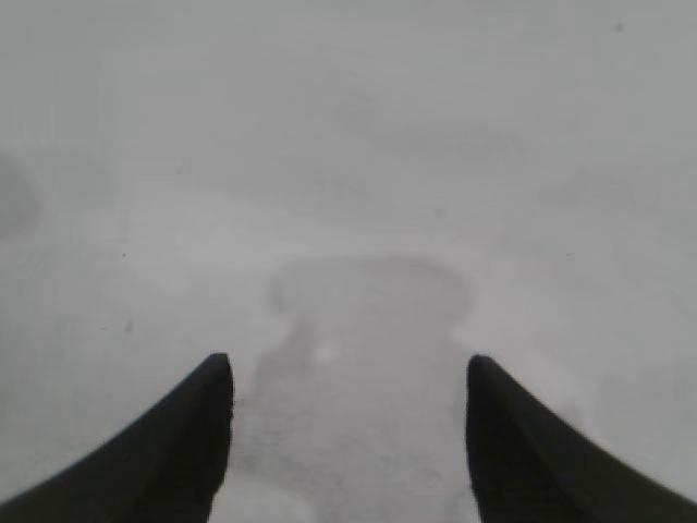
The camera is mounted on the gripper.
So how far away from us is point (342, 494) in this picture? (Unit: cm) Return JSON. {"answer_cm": 22.5}
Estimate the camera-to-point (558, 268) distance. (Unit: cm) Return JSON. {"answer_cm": 23.7}
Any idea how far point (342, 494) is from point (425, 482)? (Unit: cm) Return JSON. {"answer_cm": 3.3}
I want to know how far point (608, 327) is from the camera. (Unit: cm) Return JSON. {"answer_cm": 23.1}
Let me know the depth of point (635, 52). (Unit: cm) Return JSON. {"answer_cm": 25.4}
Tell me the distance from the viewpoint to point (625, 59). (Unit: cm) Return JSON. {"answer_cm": 25.4}
